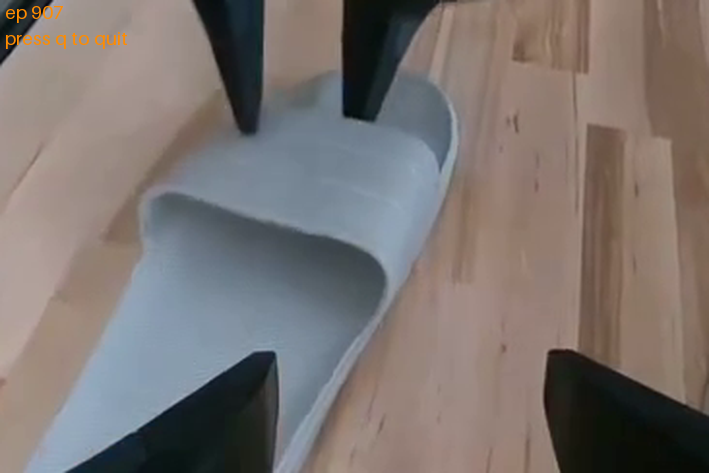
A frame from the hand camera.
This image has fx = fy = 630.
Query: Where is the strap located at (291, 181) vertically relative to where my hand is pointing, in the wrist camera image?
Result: up: 6 mm
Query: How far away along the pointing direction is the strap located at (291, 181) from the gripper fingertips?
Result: 126 mm
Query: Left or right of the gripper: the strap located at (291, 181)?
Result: left
